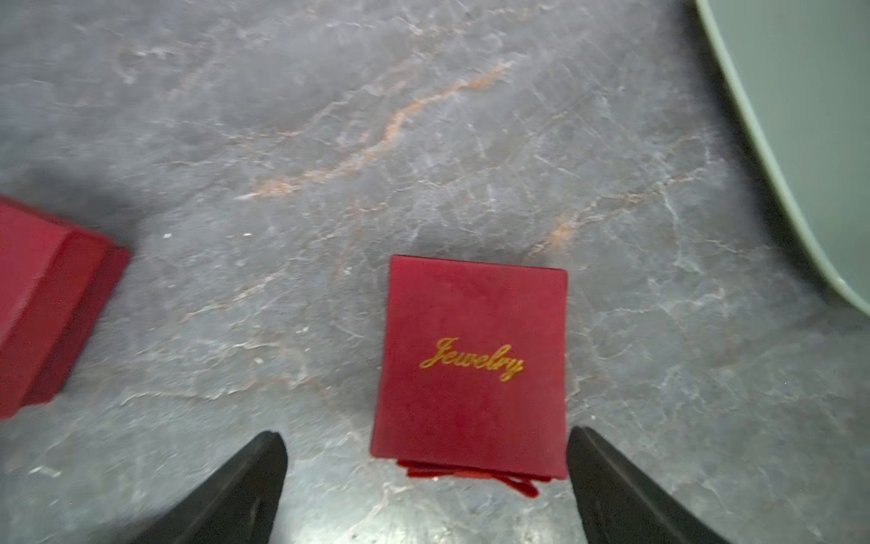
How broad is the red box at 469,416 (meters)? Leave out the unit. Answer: 0.080
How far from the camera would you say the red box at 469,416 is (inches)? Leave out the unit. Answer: 5.2
